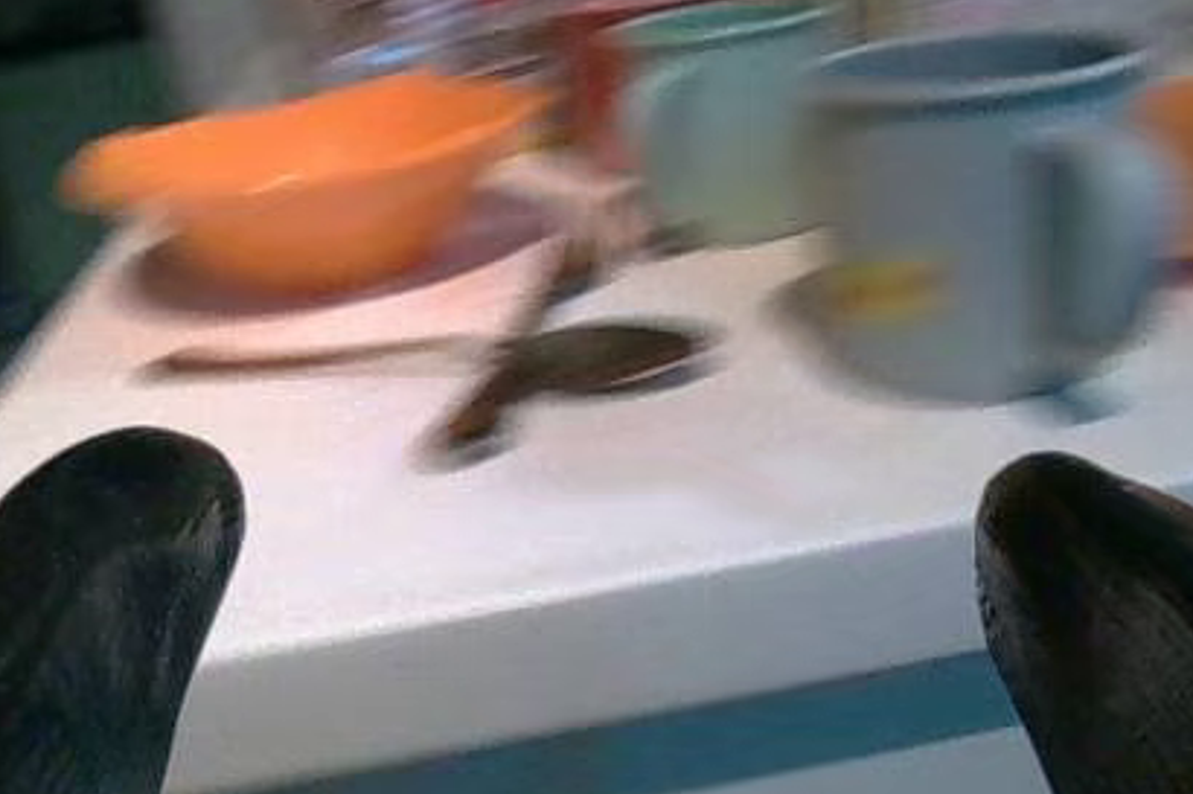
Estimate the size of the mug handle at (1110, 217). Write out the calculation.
True size: about 4.9 cm
Opposite edges: (1105, 125), (1118, 343)
Size in pixels = sqrt((1118 - 1105)^2 + (343 - 125)^2) = 218 px
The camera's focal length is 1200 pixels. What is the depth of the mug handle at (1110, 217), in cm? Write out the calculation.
Distance from the camera = focal length * true size / size in pixels = 1200 * 4.9 / 218 = 27.0 cm
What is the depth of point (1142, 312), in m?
0.27
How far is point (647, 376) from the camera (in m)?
0.34
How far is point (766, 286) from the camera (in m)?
0.40
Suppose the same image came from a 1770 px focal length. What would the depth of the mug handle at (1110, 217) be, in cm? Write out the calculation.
Distance from the camera = focal length * true size / size in pixels = 1770 * 4.9 / 218 = 39.8 cm
